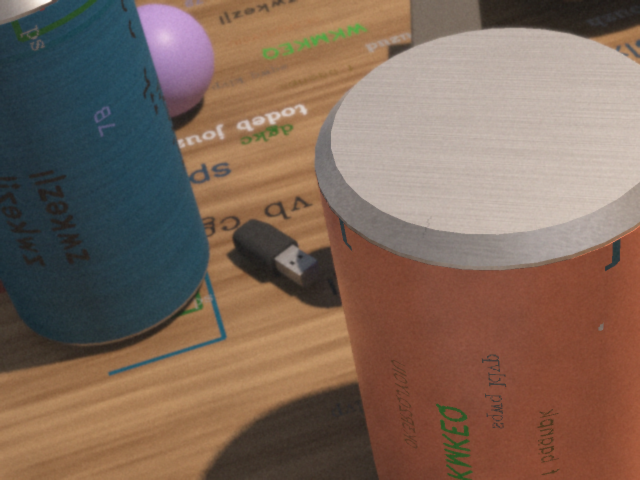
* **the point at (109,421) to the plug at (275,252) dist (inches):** 2.9
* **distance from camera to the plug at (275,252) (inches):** 13.7
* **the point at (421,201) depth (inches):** 8.1
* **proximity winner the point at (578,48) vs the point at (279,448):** point at (578,48)
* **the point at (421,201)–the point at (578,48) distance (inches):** 2.2
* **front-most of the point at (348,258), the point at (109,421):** point at (348,258)
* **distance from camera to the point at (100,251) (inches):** 12.4
